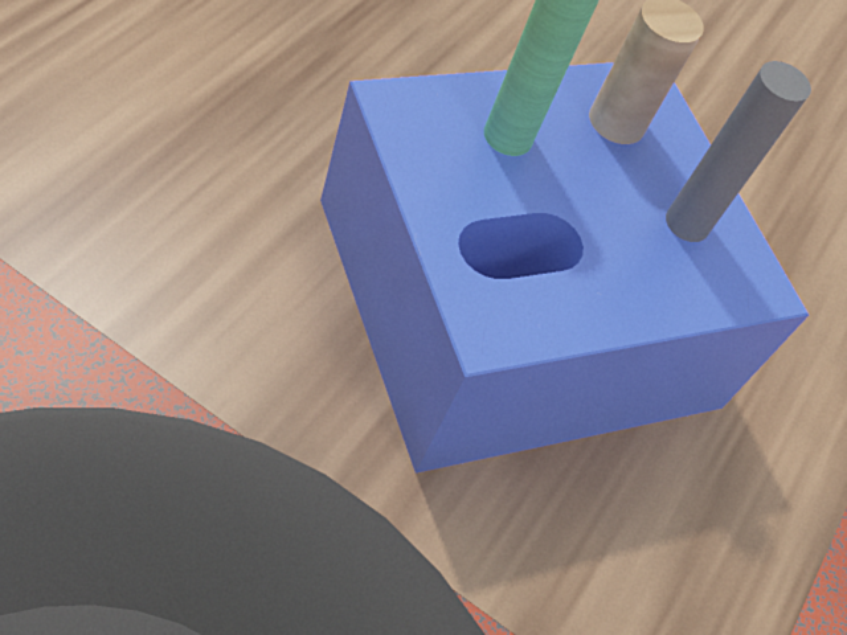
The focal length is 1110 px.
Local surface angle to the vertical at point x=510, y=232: 0°
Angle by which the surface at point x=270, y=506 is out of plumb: 77°
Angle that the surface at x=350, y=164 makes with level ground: 90°
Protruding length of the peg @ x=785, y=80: 51mm
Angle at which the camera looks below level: 54°
